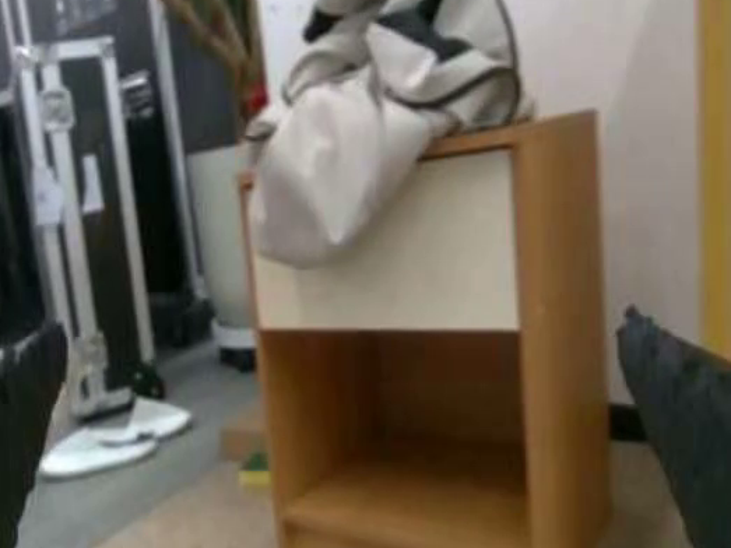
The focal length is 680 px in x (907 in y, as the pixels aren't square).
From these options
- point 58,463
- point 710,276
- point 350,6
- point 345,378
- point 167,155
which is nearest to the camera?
point 710,276

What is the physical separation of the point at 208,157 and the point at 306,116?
1073 millimetres

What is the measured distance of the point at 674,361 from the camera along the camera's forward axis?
0.370ft

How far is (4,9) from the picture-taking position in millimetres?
2341

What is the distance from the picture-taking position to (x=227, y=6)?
1.979 meters

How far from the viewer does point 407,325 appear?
0.807 m

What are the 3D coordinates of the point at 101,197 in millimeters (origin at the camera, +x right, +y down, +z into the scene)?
(-666, -145, 1665)

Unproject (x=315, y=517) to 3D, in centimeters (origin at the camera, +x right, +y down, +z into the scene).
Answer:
(-7.2, 25.7, 93.6)

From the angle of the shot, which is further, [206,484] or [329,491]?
[206,484]

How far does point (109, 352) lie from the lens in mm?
1672

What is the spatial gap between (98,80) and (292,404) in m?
1.023

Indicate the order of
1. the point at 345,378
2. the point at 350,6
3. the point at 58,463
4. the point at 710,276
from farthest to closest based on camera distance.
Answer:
the point at 58,463 > the point at 345,378 > the point at 350,6 > the point at 710,276

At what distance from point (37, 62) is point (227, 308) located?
2.174ft

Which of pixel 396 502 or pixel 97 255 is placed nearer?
pixel 396 502

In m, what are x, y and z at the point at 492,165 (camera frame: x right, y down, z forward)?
(0.128, -0.083, 0.729)

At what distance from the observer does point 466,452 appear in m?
1.054

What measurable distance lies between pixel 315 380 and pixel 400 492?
0.596ft

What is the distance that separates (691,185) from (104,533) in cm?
105.0

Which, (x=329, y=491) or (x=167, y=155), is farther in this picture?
(x=167, y=155)

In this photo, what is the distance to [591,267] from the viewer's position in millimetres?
937

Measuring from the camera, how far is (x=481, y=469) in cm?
100.0

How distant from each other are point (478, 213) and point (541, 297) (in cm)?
9.5

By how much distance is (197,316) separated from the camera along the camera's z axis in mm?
2134
